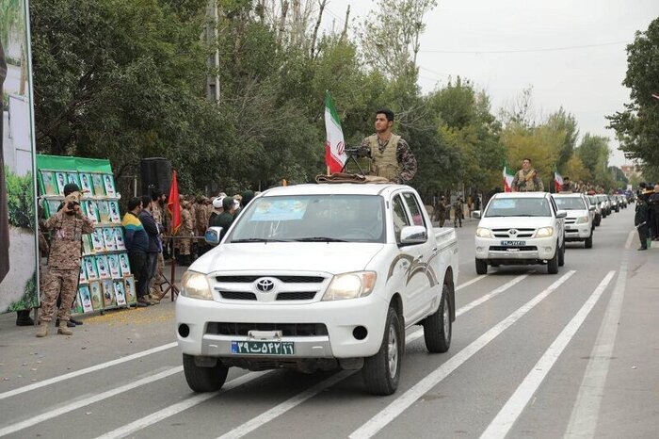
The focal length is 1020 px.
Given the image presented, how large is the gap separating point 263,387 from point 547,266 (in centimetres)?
1371

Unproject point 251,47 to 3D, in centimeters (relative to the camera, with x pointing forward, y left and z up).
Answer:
(3794, 290, 641)

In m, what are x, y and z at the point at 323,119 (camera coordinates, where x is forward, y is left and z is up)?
(43.66, 0.26, 4.30)

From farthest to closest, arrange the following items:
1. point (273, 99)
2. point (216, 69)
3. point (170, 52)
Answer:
point (273, 99), point (216, 69), point (170, 52)

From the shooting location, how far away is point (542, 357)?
10156 millimetres

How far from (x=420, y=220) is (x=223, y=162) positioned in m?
20.7

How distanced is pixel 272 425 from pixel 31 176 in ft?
25.0

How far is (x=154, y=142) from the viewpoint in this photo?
24.2m

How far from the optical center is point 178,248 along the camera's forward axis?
85.6 feet

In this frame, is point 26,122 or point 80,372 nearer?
point 80,372

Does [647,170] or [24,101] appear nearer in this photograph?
[24,101]

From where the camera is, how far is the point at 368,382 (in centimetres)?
800

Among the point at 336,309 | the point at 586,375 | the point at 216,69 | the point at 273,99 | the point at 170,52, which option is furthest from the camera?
the point at 273,99

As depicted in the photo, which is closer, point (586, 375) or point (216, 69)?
point (586, 375)

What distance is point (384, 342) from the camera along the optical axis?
26.0ft

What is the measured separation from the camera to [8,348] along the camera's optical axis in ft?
38.8

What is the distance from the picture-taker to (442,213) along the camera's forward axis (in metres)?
51.2

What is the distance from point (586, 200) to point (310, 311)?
1086 inches

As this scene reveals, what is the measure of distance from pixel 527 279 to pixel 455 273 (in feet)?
30.2

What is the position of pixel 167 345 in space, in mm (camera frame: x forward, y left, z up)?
(11688, 1866, -1444)

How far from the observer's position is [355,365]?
778 centimetres

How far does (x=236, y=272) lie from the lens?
309 inches

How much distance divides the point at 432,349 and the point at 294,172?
26.8m
